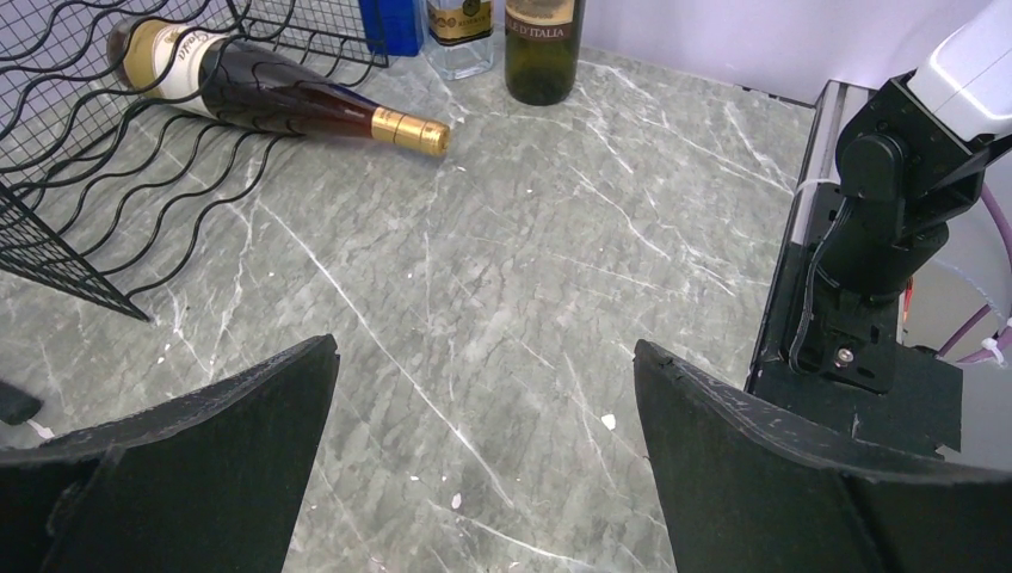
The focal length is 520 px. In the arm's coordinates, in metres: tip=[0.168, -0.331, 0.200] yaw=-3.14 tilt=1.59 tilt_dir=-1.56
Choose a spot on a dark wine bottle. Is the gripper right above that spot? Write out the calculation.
Dark wine bottle: pixel (265, 94)
Where the gripper would land: (488, 529)
Error right in the image ≈ -0.206 m
Error up in the image ≈ 0.333 m
Image right, in the arm's axes = (cos(yaw), sin(yaw)) = (cos(-3.14), sin(-3.14)) = (-1.000, -0.002)
Image up, in the arm's axes = (-sin(yaw), cos(yaw)) = (0.002, -1.000)
Move = error right × image right + error up × image up = -0.206 × (-1.000, -0.002) + 0.333 × (0.002, -1.000) = (0.207, -0.333) m
New position = tip + move = (0.168, -0.331) + (0.207, -0.333) = (0.375, -0.664) m
Distance to move = √(0.207² + (-0.333)²) = 0.392 m
Lined up (within 0.02 m)? 0.392 ≥ 0.02, so no
